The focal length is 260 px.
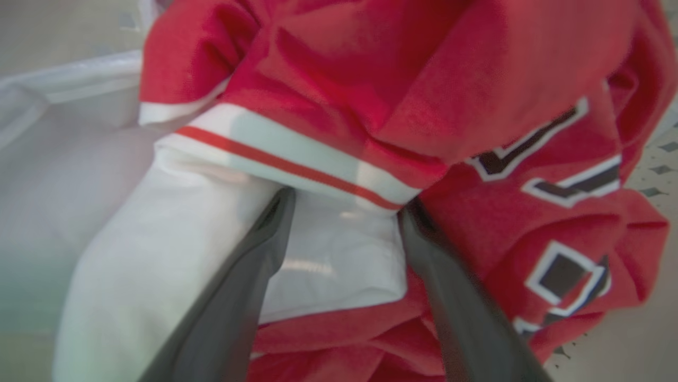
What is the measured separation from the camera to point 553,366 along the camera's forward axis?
10.2 centimetres

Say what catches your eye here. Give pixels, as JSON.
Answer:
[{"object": "white sleeve", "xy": [175, 249]}]
